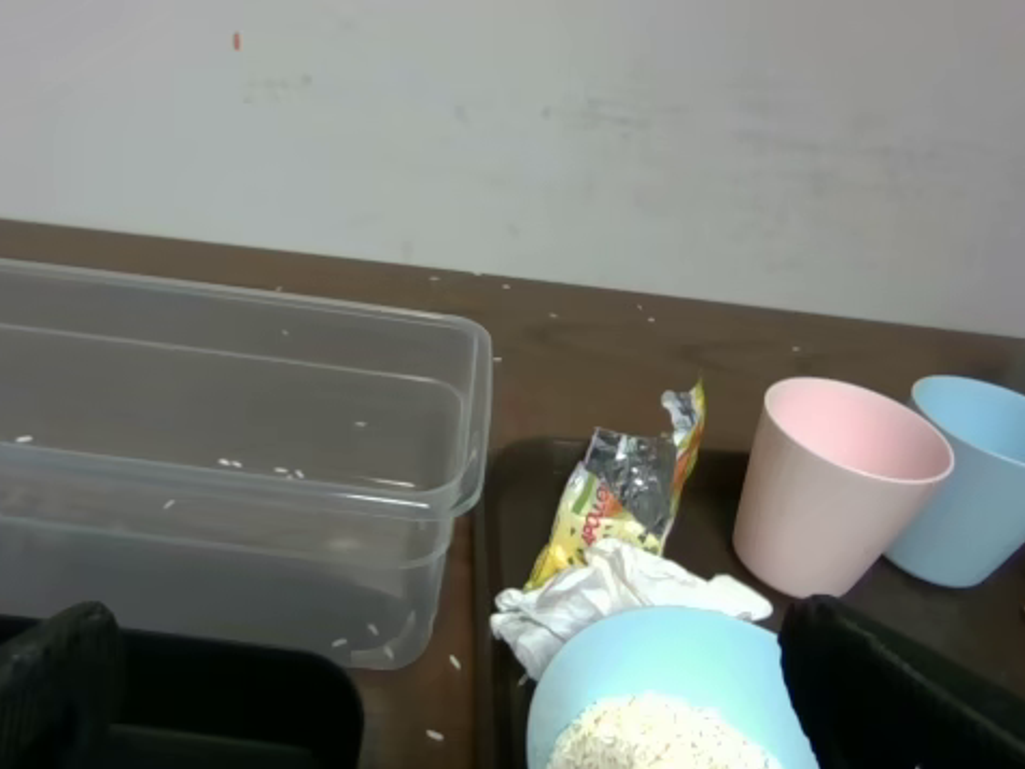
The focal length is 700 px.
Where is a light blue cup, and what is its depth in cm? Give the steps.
Location: (983, 528)
Edge pixels: (985, 578), (1013, 393)
Apparent size = sqrt((1013 - 985)**2 + (578 - 393)**2) = 187 px
Physical size ~ 9.0 cm
Depth = focal length * physical size / apparent size = 700 * 9.0 / 187 = 33.7 cm
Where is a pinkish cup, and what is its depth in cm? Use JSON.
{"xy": [810, 481], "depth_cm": 28.3}
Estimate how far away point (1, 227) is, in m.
0.60
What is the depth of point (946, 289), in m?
0.59
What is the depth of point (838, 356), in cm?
55.1
